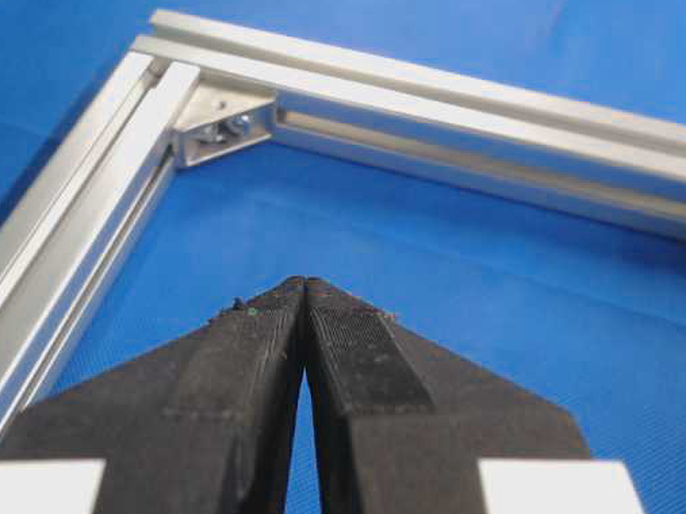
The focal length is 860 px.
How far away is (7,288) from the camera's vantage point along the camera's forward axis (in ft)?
0.819

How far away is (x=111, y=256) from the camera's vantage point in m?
0.282

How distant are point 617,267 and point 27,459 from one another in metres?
0.270

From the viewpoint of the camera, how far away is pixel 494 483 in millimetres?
68

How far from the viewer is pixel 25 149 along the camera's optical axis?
327 millimetres

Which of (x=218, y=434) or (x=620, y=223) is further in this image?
(x=620, y=223)

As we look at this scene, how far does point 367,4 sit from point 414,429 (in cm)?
35.7

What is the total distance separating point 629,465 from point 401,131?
0.142 meters

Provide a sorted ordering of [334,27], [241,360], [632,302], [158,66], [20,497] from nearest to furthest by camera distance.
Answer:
1. [20,497]
2. [241,360]
3. [632,302]
4. [158,66]
5. [334,27]

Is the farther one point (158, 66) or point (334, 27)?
point (334, 27)

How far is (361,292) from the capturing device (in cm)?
29.4

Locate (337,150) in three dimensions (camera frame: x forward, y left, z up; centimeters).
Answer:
(33.1, 0.2, 4.1)

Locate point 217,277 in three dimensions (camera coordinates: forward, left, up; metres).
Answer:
(0.292, 0.043, -0.007)

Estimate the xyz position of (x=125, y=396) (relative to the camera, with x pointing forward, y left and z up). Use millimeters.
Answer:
(82, 21, -14)

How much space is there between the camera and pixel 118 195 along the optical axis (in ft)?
0.916

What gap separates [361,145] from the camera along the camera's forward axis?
326mm

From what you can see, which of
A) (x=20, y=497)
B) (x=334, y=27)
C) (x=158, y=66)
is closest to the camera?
(x=20, y=497)

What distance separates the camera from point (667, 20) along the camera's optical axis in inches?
16.32

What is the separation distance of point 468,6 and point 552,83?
0.208 ft

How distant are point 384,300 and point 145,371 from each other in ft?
0.670

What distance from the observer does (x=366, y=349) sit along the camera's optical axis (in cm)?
10.2

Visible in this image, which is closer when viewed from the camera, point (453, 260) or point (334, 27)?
point (453, 260)

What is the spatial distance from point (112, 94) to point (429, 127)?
11.8 centimetres
